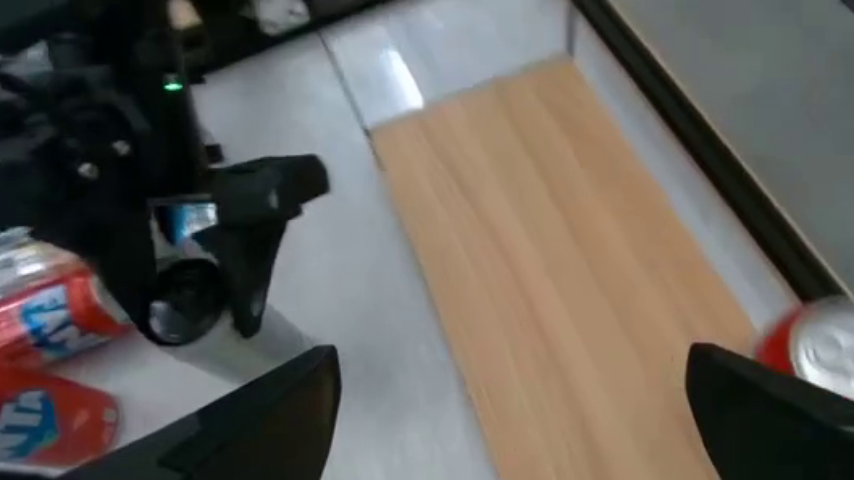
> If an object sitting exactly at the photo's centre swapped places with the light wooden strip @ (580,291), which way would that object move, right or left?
right
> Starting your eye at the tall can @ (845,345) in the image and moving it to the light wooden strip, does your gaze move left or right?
left
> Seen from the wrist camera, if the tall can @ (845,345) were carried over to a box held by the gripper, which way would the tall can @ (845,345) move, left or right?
left
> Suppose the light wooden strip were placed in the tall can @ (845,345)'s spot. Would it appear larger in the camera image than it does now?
yes
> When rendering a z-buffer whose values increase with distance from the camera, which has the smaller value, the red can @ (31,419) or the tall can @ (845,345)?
the tall can
